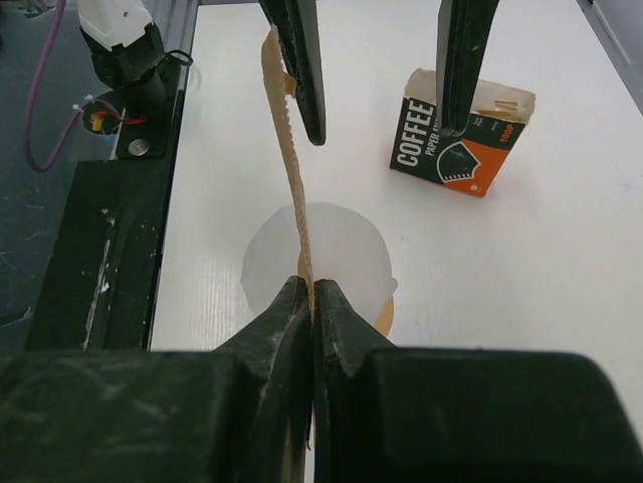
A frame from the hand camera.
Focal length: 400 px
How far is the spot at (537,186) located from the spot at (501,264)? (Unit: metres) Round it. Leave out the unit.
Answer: 0.14
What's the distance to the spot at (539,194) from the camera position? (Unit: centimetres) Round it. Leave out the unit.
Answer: 53
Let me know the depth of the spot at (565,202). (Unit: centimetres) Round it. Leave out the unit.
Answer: 52
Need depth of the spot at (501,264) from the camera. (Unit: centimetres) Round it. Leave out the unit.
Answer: 48
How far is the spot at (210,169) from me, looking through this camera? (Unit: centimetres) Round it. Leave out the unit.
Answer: 55
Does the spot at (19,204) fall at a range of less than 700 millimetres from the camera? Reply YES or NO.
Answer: YES
